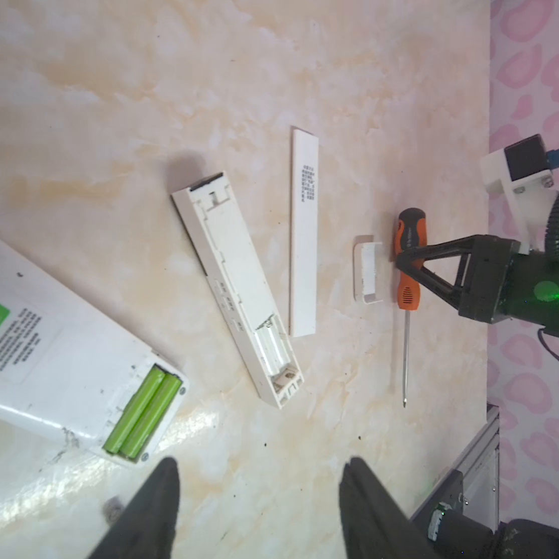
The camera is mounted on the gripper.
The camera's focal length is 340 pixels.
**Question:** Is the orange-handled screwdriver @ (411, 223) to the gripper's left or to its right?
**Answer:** The orange-handled screwdriver @ (411, 223)? right.

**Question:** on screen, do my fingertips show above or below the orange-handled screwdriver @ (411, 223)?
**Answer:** The fingertips appear below the orange-handled screwdriver @ (411, 223) in the photo.

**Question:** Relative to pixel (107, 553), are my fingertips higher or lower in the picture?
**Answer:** The fingertips are higher in the picture.

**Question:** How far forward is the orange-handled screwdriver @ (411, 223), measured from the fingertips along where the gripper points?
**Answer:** 276 mm forward.

